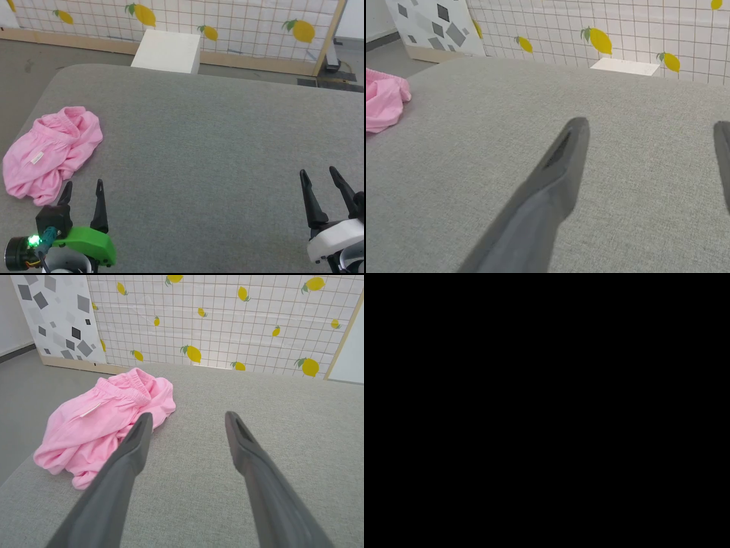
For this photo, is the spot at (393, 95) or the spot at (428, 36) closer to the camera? The spot at (393, 95).
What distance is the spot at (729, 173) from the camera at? 80 mm.
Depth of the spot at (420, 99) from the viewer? 534 mm.
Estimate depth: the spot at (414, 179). 374 mm.
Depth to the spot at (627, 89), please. 434 mm.
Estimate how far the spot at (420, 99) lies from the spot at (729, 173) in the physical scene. 514 mm.
